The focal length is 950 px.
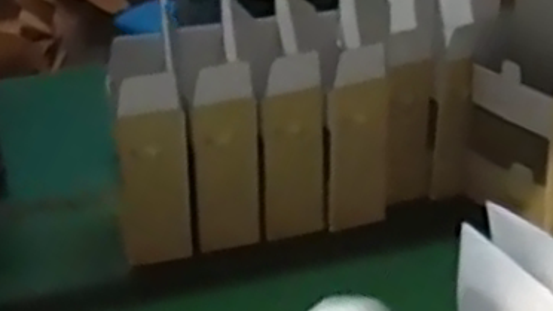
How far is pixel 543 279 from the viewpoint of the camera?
69.8 cm

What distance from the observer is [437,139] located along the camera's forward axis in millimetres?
1026

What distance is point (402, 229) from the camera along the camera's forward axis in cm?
101.5

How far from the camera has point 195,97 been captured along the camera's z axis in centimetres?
88.2

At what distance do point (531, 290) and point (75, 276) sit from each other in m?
0.471

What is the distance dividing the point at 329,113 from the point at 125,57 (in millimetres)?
210

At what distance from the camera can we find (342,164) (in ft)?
3.199

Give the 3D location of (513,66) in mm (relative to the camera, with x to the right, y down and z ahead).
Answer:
(230, -86, 946)

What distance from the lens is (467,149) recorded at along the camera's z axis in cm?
102.8

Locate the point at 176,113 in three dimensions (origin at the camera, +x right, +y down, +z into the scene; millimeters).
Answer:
(-95, -39, 893)

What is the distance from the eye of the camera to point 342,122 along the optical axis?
3.126ft

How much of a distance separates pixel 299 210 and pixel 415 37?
214 mm

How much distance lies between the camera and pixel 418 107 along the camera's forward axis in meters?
1.010

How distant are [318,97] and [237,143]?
91mm

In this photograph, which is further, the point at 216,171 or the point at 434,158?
the point at 434,158

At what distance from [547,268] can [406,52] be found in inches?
13.76

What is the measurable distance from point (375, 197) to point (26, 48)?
49.92 inches

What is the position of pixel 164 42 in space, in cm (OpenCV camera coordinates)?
(-11.1, -11.1, 93.6)

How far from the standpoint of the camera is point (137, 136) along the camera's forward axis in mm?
896

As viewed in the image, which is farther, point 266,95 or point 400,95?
point 400,95
